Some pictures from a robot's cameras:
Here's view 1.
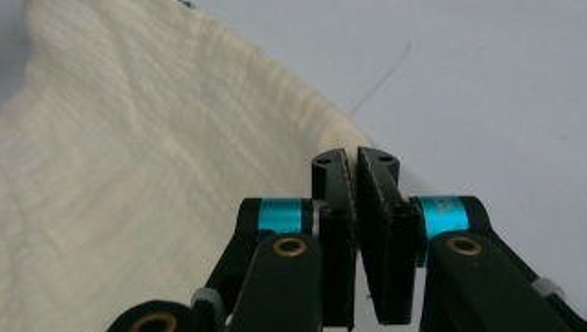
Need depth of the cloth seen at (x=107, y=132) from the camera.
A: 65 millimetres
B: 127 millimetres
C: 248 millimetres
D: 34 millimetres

C

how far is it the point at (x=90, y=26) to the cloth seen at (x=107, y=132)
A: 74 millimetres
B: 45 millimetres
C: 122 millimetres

A

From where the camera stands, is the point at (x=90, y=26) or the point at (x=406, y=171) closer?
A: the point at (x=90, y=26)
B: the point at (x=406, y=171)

B

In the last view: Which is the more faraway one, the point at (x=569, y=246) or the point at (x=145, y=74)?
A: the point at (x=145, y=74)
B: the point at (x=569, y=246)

A

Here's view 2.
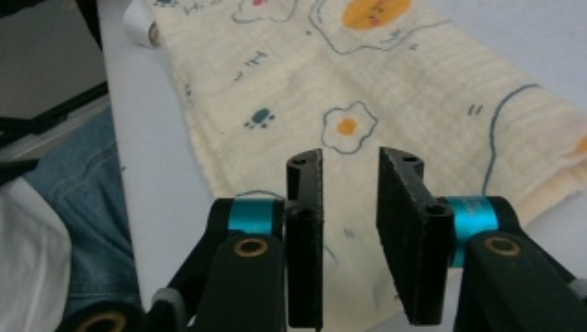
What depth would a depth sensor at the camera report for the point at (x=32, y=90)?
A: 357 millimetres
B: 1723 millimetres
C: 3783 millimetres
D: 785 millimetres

B

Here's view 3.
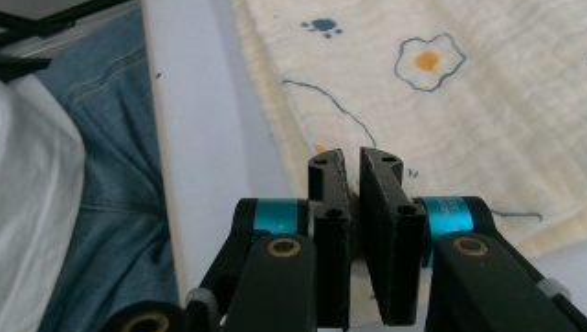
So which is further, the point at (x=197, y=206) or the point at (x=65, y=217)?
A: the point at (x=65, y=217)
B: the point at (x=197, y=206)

A

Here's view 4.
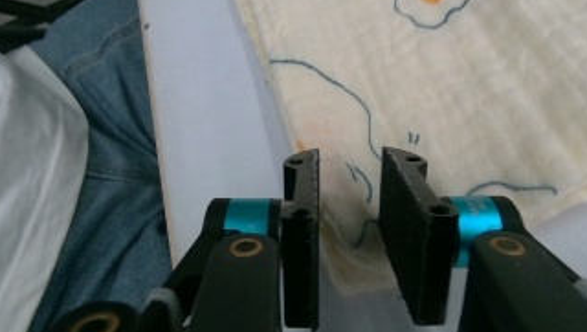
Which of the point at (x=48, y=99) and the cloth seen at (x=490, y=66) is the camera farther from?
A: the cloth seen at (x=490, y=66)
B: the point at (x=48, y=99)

B

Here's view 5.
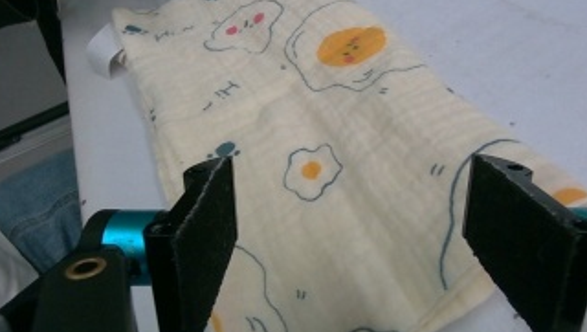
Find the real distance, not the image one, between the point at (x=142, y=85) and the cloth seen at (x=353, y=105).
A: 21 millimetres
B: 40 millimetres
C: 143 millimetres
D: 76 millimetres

C

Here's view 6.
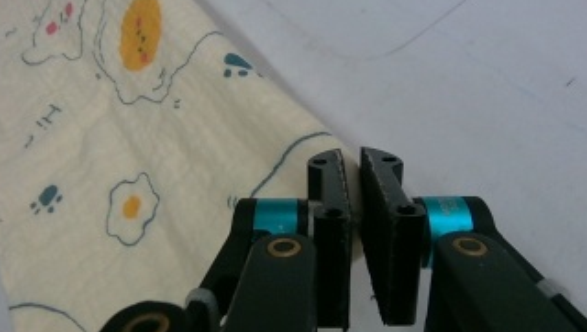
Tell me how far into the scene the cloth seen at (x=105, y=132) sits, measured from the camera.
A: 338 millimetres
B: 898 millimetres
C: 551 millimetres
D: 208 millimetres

D

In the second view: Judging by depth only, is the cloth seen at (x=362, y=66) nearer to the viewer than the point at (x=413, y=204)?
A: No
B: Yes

A

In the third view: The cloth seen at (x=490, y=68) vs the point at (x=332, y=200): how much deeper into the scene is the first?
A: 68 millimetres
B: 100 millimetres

A

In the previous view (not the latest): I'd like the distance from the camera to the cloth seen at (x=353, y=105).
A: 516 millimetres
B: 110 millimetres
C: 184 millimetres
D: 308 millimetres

C

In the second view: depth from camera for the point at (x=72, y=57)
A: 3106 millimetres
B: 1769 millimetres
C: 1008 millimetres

B

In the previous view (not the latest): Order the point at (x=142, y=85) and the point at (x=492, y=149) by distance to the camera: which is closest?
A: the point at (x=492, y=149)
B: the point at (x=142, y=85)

A

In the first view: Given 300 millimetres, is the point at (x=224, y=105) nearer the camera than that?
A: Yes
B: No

A

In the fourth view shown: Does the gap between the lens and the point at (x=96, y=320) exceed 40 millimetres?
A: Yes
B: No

A

